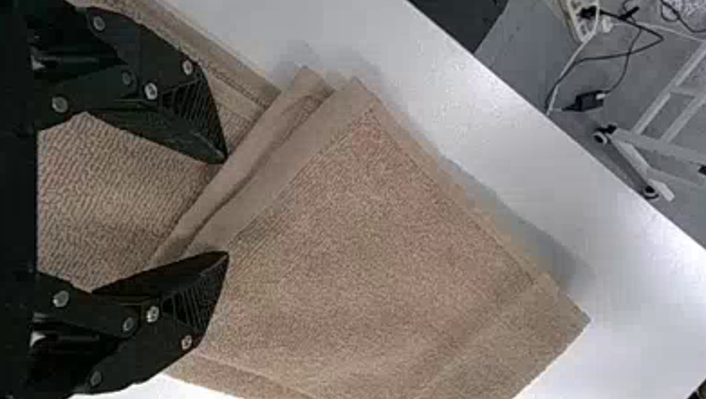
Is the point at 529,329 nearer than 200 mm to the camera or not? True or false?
False

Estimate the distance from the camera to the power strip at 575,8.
About 1062 mm

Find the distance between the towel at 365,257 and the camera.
About 235 mm

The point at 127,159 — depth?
About 181 mm

